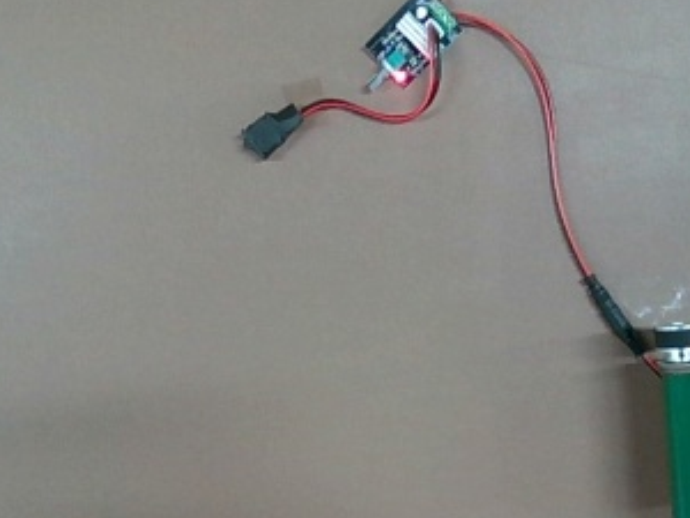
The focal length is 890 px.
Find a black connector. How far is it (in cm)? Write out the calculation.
Position in the image: (267, 130)
Endpoints: (251, 149), (294, 107)
Size in pixels = √((294 − 251)² + (149 − 107)²) = 60 px
Actual size ≈ 3.6 cm
Distance from the camera = focal length × actual size ÷ size in pixels = 890 × 3.6 ÷ 60 = 53.4 cm
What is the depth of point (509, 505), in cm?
58.3
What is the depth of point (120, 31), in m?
0.55
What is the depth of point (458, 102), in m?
0.55
